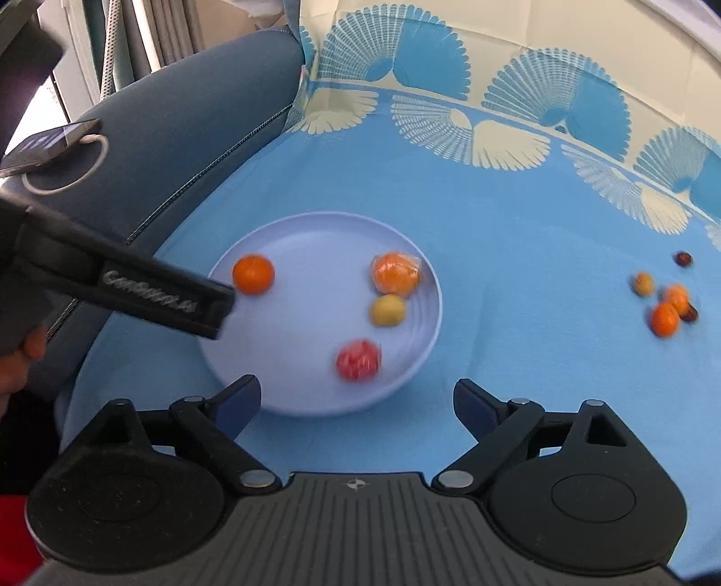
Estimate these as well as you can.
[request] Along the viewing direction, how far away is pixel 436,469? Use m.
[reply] 0.205 m.
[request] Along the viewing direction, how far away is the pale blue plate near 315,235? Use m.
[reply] 0.326 m.
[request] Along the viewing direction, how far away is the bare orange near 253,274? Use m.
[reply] 0.277 m.
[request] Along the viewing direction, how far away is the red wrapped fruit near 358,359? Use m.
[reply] 0.234 m.
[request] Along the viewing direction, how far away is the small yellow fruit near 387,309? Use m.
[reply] 0.260 m.
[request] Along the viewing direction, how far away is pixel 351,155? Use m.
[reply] 0.442 m.
